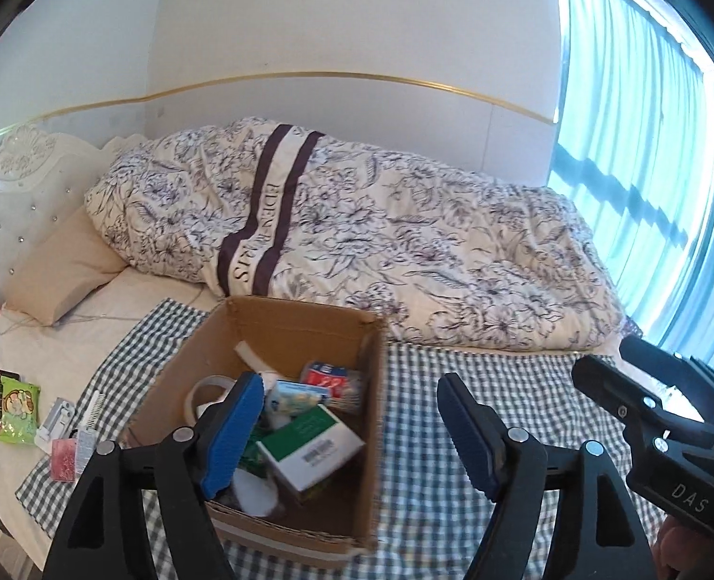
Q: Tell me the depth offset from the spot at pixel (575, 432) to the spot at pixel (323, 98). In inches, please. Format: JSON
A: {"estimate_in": 26.6}
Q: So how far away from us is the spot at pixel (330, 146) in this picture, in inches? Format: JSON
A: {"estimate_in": 31.5}
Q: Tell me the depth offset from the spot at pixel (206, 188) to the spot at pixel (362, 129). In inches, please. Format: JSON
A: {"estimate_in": 15.0}
